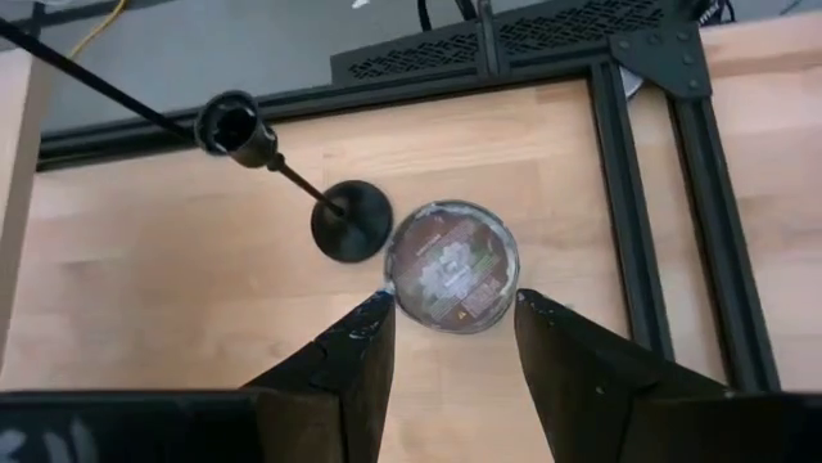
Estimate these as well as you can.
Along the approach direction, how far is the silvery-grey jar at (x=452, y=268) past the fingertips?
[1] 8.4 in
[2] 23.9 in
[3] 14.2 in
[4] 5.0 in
[4] 5.0 in
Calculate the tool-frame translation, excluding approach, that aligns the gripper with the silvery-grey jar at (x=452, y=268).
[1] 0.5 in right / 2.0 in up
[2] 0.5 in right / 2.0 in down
[2] 0.5 in right / 2.0 in down
